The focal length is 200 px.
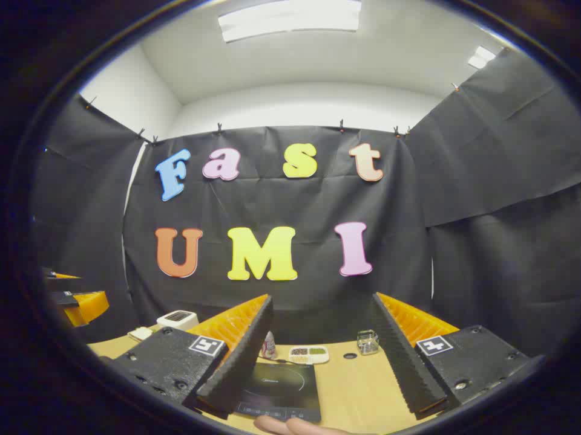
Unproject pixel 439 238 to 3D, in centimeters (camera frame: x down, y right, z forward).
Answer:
(12.0, 73.7, 75.4)

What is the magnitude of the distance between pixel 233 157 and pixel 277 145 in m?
0.29

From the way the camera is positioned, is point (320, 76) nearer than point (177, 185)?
No

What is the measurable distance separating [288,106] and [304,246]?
191.6cm

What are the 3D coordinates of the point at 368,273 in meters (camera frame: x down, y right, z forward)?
(0.319, 0.381, 0.876)

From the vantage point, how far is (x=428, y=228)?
2.780 feet

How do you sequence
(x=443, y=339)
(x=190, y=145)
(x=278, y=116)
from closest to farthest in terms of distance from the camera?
(x=443, y=339)
(x=190, y=145)
(x=278, y=116)

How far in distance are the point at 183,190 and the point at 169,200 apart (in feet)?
0.39

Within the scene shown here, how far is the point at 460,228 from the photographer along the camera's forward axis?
2.039ft

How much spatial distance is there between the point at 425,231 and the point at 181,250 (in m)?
1.35

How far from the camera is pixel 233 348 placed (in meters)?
0.08

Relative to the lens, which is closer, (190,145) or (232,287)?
(232,287)

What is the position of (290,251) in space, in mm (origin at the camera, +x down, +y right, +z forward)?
(195, -4, 969)

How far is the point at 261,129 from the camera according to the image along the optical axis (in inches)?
47.57

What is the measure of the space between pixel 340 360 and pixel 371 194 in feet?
3.09

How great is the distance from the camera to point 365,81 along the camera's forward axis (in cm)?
194.7

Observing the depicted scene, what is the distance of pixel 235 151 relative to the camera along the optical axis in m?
1.15

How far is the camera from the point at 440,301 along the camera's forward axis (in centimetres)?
67.8

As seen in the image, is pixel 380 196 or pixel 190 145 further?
pixel 190 145

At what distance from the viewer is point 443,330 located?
65mm

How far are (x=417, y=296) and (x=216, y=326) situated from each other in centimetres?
105.3

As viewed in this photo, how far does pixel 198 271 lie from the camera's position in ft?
3.05

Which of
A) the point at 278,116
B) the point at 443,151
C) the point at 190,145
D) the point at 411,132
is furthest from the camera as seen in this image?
the point at 278,116
